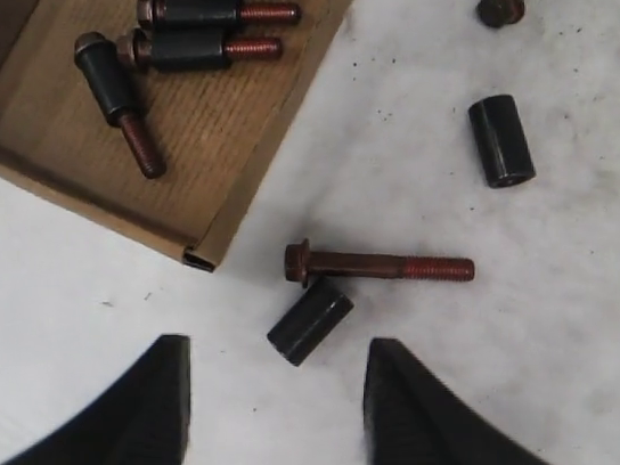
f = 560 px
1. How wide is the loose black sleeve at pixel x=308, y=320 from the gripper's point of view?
1.7 cm
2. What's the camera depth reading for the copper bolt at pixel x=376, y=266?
22.6 cm
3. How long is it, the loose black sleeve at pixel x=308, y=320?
3.4 cm
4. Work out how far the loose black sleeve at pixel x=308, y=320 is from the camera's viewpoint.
22.0 cm
